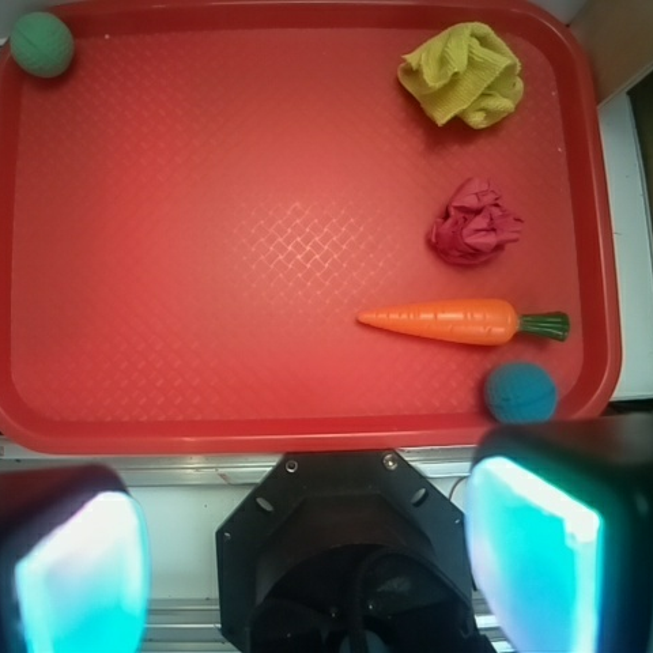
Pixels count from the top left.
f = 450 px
Which edge should a side-to-side scan start from, left or right, if the green ball at pixel column 41, row 45 is meant to come after the crumpled pink paper wad?
Answer:
Right
To slide the blue ball at pixel column 521, row 389 to the nearest side edge of the photo, which way should it move, left or right?
Answer:
Right
To make the orange carrot's bounding box enclose the green ball at pixel column 41, row 45 as well, do you extend it on the left or right side?
Answer:
Left
As a diptych made by cutting this image in two, which panel omits the crumpled pink paper wad, right or left?
Answer:
Left
